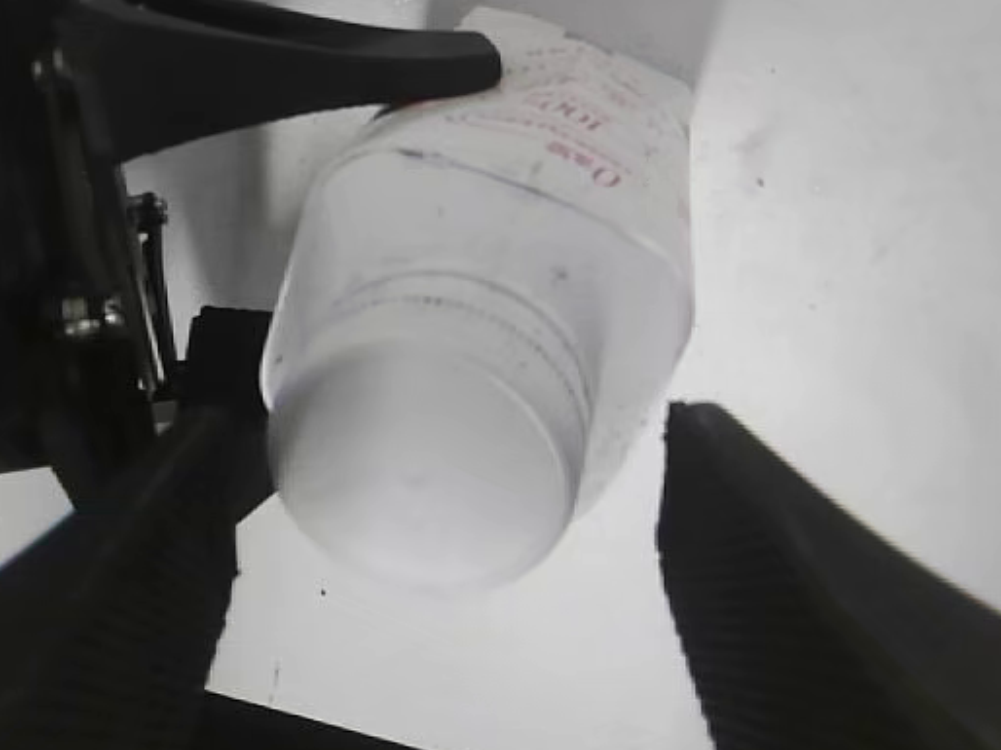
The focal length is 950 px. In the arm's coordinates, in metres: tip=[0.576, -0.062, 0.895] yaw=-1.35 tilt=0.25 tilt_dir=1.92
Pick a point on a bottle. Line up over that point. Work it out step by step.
Bottle: pixel (481, 326)
Spot straight below the gripper: (448, 476)
Gap right in the image ≈ 0.004 m
Gap up in the image ≈ 0.021 m
Image right, in the arm's axes = (cos(yaw), sin(yaw)) = (cos(-1.35), sin(-1.35)) = (0.219, -0.976)
Image up, in the arm's axes = (-sin(yaw), cos(yaw)) = (0.976, 0.219)
Move = gap right × image right + gap up × image up = 0.004 × (0.219, -0.976) + 0.021 × (0.976, 0.219) = (0.021, 0.001) m
New position = tip + move = (0.576, -0.062) + (0.021, 0.001) = (0.597, -0.061) m
Length of the move = √(0.021² + 0.001²) = 0.021 m
Lined up to begin with (within 0.02 m)? 0.021 ≥ 0.02, so no
